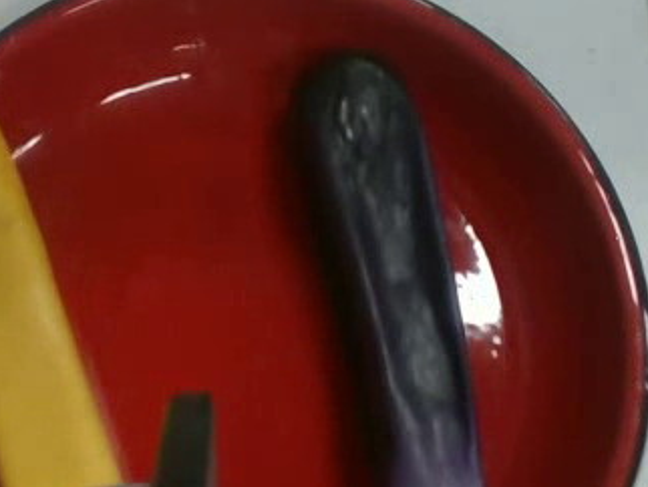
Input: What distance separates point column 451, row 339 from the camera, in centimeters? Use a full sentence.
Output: From where the picture was taken, point column 451, row 339 is about 37.4 centimeters away.
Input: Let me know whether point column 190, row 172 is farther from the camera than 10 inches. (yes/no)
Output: yes
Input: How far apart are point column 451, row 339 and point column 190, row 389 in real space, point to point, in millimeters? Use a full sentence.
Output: In the real scene, point column 451, row 339 and point column 190, row 389 are separated by 83 millimeters, point to point.
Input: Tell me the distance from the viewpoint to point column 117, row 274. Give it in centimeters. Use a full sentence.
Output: In camera coordinates, point column 117, row 274 has a depth of 39.3 centimeters.
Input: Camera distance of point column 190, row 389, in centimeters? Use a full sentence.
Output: Measured from the camera, point column 190, row 389 is 38.3 centimeters away.
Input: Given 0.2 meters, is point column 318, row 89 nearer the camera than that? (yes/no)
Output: no
